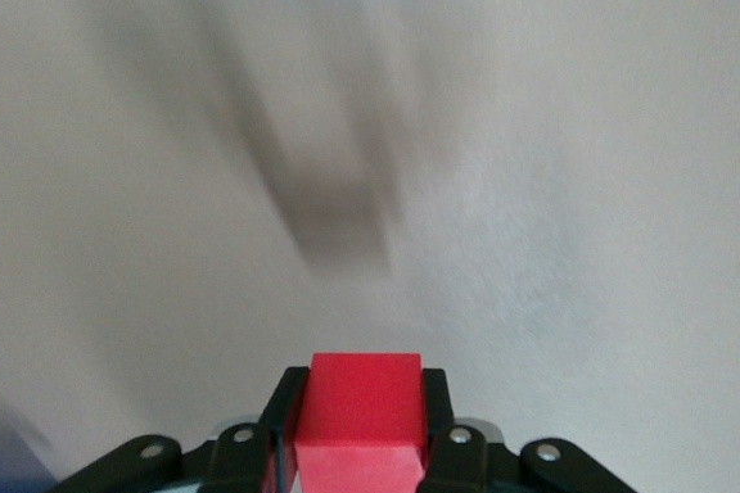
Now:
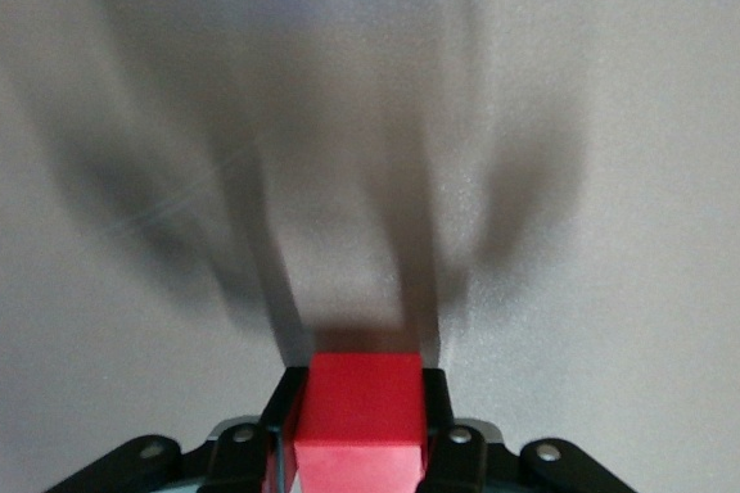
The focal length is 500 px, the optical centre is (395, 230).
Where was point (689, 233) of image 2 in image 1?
out of view
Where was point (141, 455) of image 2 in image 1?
on the gripper
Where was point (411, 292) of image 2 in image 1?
out of view
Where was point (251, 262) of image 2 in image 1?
out of view
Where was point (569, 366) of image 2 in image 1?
out of view
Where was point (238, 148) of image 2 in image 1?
out of view
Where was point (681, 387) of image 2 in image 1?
out of view
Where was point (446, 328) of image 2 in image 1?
out of view
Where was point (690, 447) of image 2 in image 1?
out of view
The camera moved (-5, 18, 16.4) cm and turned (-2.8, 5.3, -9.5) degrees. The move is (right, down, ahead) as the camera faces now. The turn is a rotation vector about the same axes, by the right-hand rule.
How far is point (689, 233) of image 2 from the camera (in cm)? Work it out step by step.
Same point in image 1: out of view, so can't triangulate
Estimated depth ≈ 13.7 cm
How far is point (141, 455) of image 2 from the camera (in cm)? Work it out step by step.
Same point in image 1: it moves with the camera, so can't triangulate
Estimated depth ≈ 10.7 cm
